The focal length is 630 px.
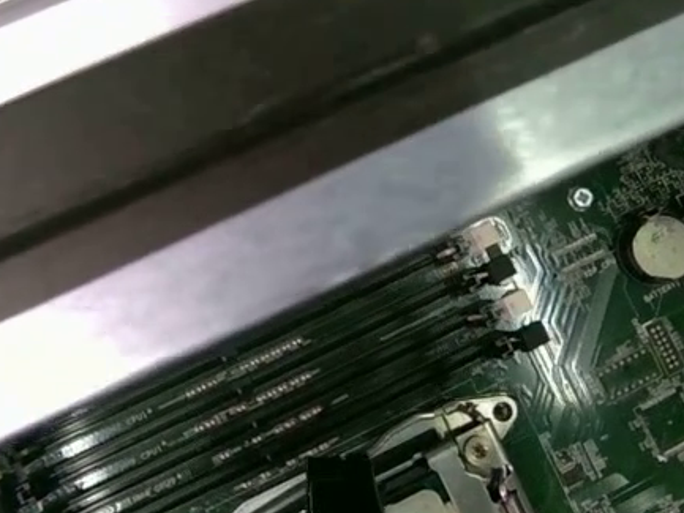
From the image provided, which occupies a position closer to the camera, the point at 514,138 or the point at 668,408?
the point at 514,138

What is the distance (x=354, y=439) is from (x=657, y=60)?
157mm

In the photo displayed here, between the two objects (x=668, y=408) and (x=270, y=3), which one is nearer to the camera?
(x=270, y=3)

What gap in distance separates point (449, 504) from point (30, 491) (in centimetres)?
11.5

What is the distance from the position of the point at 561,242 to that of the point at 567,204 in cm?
1.2

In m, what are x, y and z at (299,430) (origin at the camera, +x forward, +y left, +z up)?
(0.182, 0.012, -0.050)

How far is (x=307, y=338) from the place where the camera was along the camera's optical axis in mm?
184

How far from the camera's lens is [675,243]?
19.4 cm

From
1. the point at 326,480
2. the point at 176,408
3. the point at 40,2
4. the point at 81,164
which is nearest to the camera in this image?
the point at 81,164

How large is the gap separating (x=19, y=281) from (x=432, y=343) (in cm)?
15.9

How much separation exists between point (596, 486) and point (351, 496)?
3.91 inches

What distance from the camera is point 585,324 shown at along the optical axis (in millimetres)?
195

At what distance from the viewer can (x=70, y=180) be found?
0.118ft

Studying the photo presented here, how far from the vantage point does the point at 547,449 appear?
0.190 metres

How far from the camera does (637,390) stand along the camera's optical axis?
195 mm

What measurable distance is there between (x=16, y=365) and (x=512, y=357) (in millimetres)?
172

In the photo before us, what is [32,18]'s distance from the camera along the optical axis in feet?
0.680

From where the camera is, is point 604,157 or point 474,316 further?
point 474,316

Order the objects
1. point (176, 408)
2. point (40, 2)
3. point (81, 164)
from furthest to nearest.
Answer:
1. point (40, 2)
2. point (176, 408)
3. point (81, 164)

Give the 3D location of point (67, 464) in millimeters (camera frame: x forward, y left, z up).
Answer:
(173, 77, -59)

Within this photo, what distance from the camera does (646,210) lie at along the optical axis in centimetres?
20.0

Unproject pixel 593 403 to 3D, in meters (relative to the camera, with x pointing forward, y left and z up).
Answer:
(0.193, -0.075, -0.044)

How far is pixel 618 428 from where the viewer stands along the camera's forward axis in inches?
7.61
